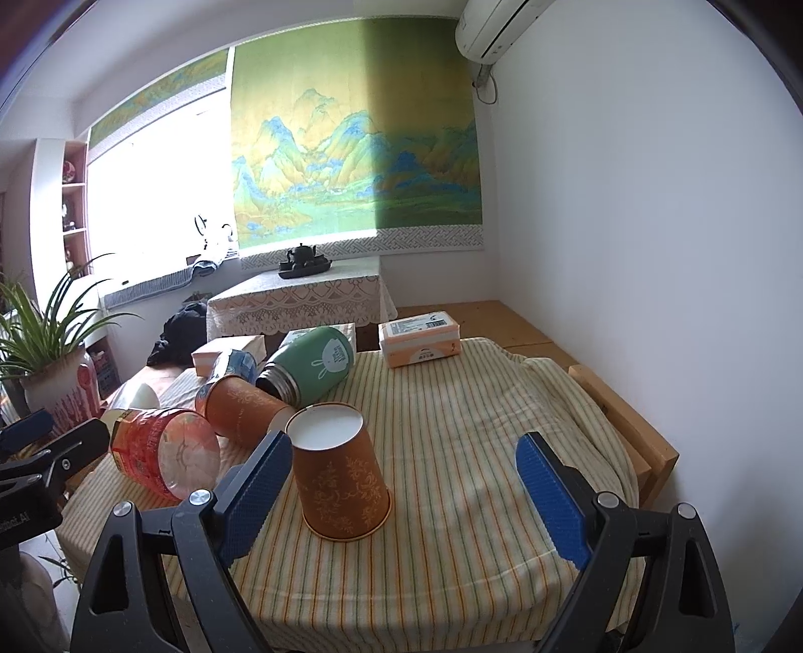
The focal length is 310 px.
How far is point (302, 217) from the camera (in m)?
1.612
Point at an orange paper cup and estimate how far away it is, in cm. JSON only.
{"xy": [344, 493], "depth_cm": 18.1}
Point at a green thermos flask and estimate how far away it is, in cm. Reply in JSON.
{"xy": [305, 368], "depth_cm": 33.4}
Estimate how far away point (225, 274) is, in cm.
166.8
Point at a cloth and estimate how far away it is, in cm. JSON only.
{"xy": [269, 305], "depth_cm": 109.6}
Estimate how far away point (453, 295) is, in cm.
186.4
